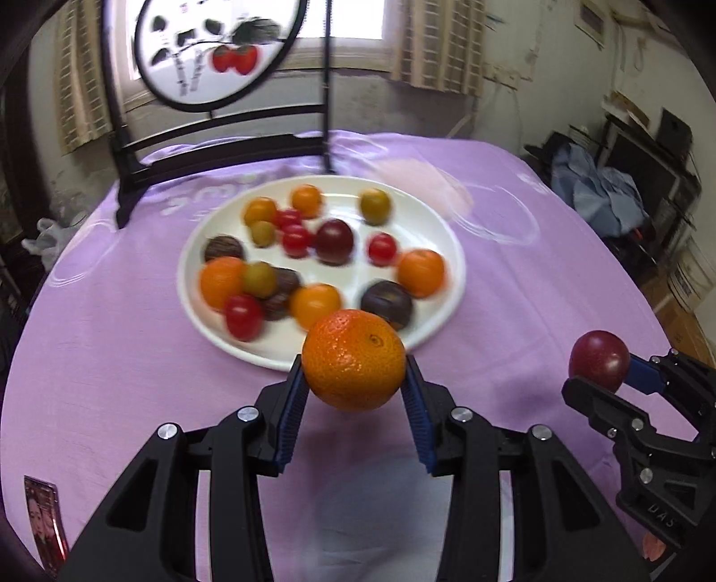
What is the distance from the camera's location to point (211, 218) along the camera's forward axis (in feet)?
0.84

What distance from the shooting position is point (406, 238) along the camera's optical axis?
0.29 metres

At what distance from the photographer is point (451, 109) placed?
0.87m

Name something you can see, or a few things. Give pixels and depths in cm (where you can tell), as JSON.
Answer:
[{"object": "faint clear dish", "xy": [501, 215]}, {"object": "purple tablecloth", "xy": [112, 358]}, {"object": "orange mandarin", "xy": [354, 359], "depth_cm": 9.7}, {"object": "black-framed round painted screen", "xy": [215, 49]}, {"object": "white plate", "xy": [441, 323], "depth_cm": 18.0}]

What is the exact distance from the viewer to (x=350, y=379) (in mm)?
96

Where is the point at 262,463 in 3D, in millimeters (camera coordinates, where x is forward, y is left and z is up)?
(64, 26, -48)

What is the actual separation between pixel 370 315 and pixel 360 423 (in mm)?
95

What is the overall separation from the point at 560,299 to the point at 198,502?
379mm

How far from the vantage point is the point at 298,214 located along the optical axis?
269 mm

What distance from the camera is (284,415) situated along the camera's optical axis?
81mm

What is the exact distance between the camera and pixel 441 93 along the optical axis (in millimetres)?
818

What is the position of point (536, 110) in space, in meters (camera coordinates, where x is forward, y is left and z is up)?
(0.849, -0.850, 0.859)

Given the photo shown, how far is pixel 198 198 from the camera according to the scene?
13.11 inches

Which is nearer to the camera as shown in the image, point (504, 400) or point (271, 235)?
point (504, 400)

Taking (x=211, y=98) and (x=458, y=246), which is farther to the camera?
(x=211, y=98)

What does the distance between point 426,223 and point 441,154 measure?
0.26 m

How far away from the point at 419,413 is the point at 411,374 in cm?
2.0

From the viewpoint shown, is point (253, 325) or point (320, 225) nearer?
point (253, 325)
